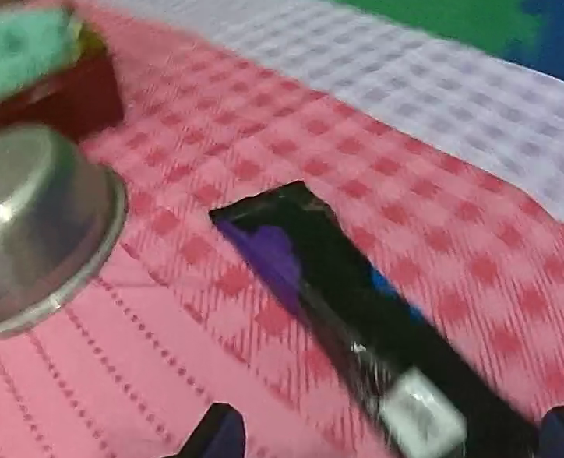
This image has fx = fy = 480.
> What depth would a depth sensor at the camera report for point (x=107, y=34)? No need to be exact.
41 centimeters
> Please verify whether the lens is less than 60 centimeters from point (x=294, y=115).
yes
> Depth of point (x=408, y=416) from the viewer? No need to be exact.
14 centimeters
